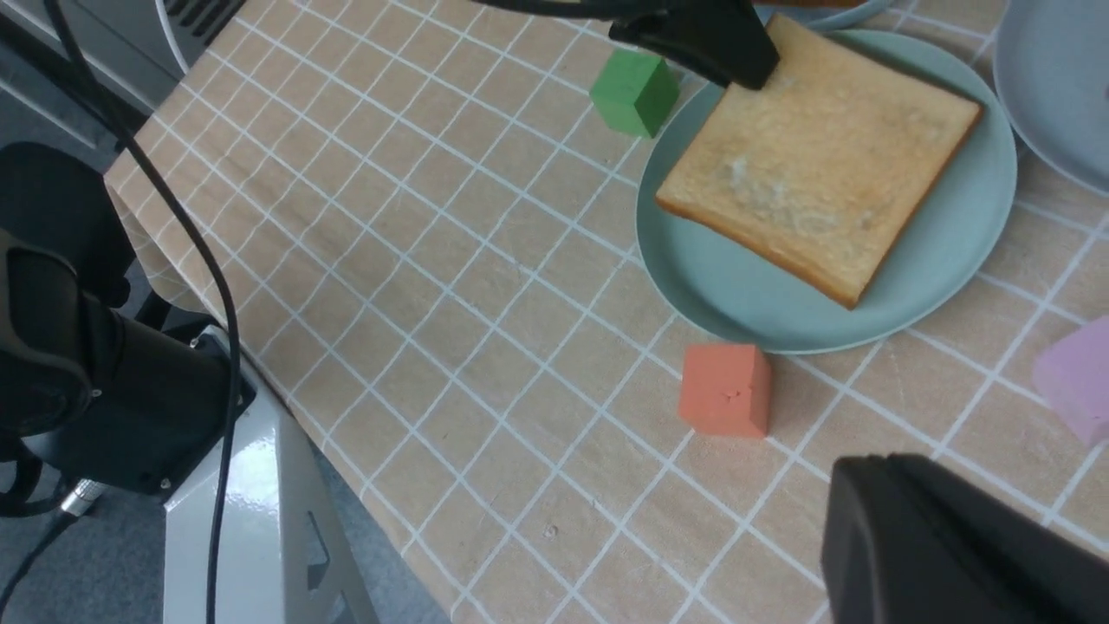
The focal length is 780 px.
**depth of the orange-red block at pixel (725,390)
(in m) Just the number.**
0.364

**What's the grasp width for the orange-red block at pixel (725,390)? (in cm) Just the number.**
4.4

